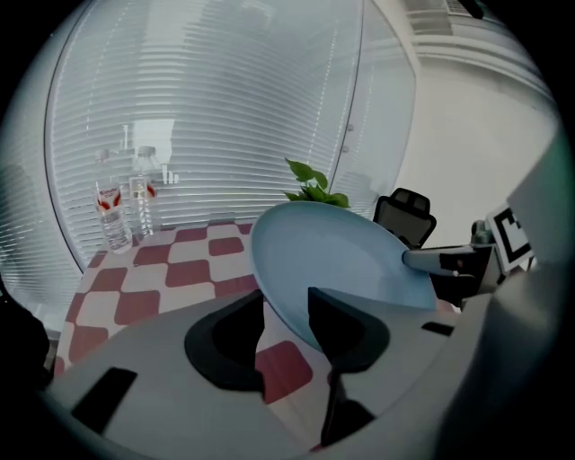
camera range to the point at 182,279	200 millimeters
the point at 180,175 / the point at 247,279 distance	334 millimeters
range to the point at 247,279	239 millimeters
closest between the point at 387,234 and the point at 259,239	the point at 259,239
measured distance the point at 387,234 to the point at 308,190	190 millimeters
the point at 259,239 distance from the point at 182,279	192 millimeters
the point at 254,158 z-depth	405 millimeters
